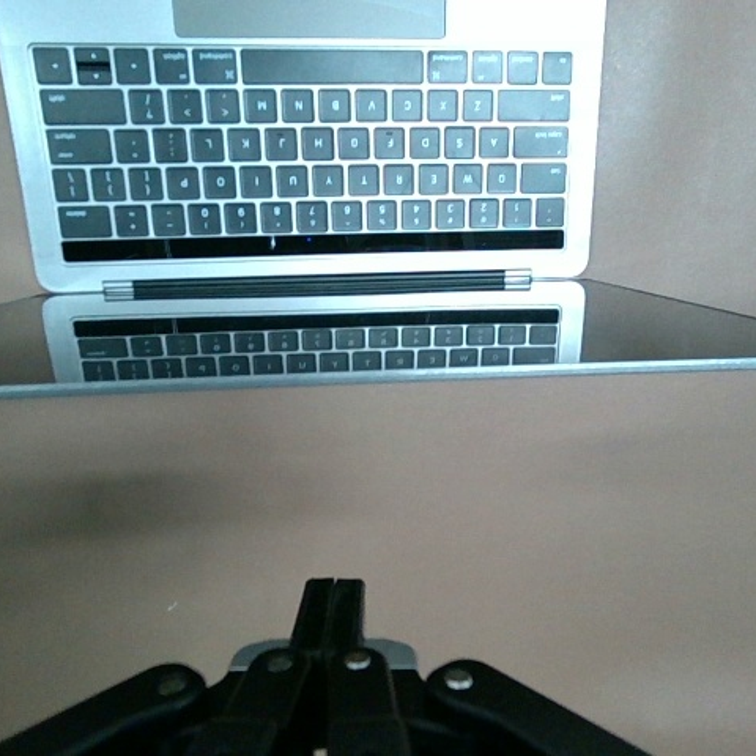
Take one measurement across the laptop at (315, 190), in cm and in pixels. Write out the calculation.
True span ≈ 30.2 cm
Endpoints: (22, 190), (592, 190)
Apparent span = 592 − 22 = 570 px
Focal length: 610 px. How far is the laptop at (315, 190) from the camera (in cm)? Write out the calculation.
Depth = focal length × true span / apparent span = 610 × 30.2 / 570 = 32.3 cm
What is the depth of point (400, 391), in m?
0.36
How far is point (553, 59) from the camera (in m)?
0.32
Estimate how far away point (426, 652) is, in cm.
41.3
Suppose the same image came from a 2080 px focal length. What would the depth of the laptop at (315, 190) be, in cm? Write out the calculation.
Depth = focal length × true span / apparent span = 2080 × 30.2 / 570 = 110.2 cm
